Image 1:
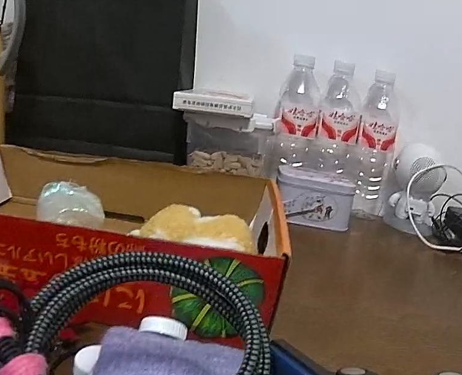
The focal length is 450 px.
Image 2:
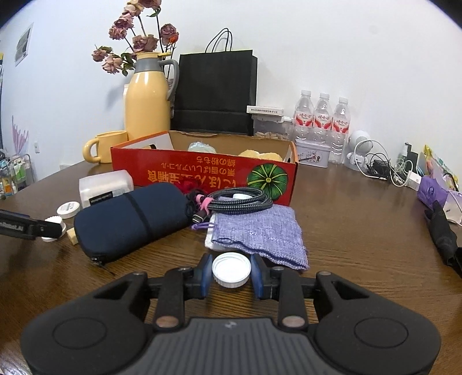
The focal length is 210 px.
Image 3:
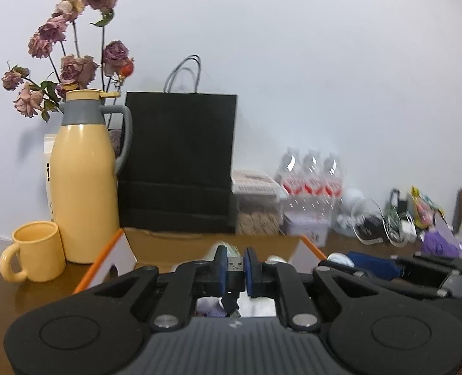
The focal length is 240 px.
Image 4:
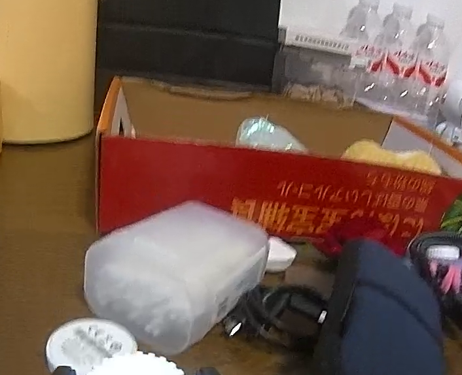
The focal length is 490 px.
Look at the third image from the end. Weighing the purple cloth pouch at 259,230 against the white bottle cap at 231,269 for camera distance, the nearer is the white bottle cap.
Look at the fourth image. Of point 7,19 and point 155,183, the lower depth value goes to point 155,183.
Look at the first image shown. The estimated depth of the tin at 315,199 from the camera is 23.3 inches.
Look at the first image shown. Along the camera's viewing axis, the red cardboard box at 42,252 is 10.9 inches out.
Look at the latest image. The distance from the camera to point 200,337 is 8.8 inches.
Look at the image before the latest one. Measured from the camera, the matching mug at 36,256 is 10.8 inches away.
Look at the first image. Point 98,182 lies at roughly 19.7 inches from the camera.
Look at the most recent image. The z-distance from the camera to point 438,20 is 29.3 inches.
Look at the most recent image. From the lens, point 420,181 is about 13.6 inches away.
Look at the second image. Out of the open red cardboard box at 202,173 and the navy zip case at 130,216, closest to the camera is the navy zip case.
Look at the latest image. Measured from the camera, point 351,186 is 13.2 inches away.
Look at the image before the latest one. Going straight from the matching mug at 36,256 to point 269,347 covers 15.8 inches.
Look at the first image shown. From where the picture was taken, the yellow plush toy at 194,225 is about 14.1 inches away.
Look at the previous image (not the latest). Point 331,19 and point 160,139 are 24.6 inches apart.
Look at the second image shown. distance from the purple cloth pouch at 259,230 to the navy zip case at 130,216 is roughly 5.3 inches
